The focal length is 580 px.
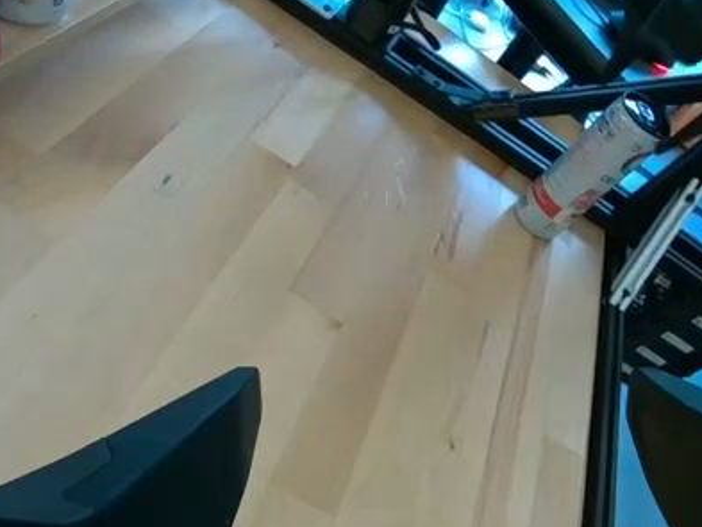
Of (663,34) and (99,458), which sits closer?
(99,458)

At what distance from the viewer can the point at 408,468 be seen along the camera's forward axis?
388 millimetres

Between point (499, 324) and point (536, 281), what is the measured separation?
0.270 ft

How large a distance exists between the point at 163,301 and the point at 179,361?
4.3cm

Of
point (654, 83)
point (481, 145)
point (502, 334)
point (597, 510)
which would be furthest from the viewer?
point (481, 145)

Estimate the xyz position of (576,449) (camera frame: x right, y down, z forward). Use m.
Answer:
(0.187, 0.155, 0.462)

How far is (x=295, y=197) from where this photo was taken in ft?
1.571

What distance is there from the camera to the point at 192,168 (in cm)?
45.1

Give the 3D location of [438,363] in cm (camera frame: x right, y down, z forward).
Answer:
(6.9, 7.9, 44.8)

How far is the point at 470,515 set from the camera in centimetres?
38.9

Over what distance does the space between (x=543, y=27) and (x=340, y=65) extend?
0.349 meters

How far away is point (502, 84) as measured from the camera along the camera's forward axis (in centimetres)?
71.2

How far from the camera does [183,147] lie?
45.8 centimetres

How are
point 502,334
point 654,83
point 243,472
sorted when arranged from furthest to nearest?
point 654,83 > point 502,334 > point 243,472

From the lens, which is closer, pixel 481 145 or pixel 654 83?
pixel 654 83

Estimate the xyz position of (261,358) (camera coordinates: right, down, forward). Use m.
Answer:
(-0.059, 0.064, 0.389)

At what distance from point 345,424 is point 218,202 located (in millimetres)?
190

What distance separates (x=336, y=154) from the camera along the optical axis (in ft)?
1.733

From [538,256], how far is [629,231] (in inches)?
5.46

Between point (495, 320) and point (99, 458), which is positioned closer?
point (99, 458)

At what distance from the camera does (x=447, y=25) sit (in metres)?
0.693

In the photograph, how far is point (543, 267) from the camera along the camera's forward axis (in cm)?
57.2

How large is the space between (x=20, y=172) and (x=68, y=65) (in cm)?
11.0
